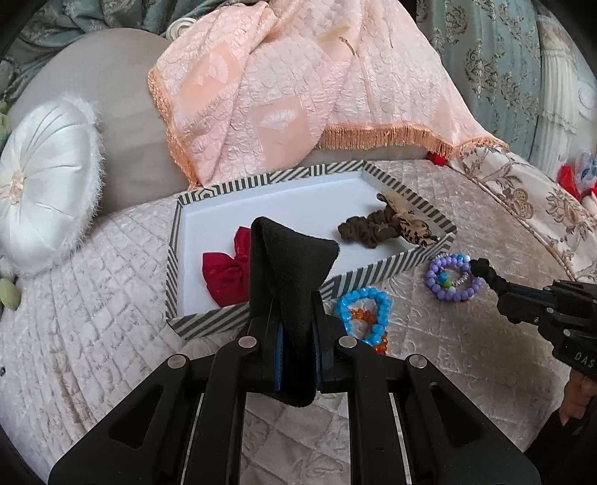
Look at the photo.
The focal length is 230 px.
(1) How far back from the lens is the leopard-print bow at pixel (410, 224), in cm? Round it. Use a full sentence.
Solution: Measured from the camera, the leopard-print bow at pixel (410, 224) is 21 cm away.
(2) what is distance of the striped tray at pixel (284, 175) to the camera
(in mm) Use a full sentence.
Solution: The striped tray at pixel (284, 175) appears at a camera distance of 328 mm.
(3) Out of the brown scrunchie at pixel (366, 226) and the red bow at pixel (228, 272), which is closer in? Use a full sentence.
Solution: Of the red bow at pixel (228, 272) and the brown scrunchie at pixel (366, 226), the one nearer the lens is the red bow.
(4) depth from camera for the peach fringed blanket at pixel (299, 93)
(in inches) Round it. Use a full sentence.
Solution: The z-distance from the camera to the peach fringed blanket at pixel (299, 93) is 13 in.
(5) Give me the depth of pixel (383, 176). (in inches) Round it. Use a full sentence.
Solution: Along the camera's viewing axis, pixel (383, 176) is 13 in out.
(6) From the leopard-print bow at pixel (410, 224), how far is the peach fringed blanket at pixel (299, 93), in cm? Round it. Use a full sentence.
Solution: The Euclidean distance from the leopard-print bow at pixel (410, 224) to the peach fringed blanket at pixel (299, 93) measures 29 cm.
